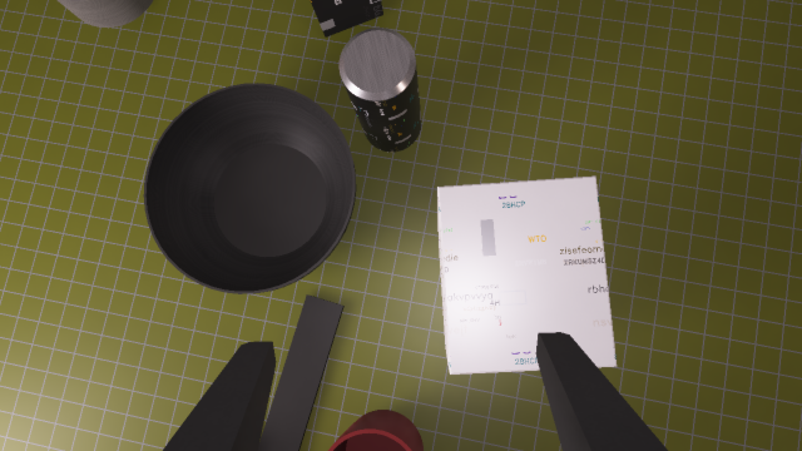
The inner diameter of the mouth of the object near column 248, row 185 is 168 mm.
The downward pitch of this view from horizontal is 80 degrees.
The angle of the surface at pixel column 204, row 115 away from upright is 18 degrees.
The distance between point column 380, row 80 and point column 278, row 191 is 174 mm.
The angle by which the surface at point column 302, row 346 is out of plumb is 90 degrees.
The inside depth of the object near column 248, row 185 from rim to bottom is 58 mm.
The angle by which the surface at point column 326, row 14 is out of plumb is 0 degrees.
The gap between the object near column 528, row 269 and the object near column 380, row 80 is 88 mm.
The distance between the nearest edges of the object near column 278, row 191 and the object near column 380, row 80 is 17 mm.
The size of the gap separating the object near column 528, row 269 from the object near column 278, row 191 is 70 mm.
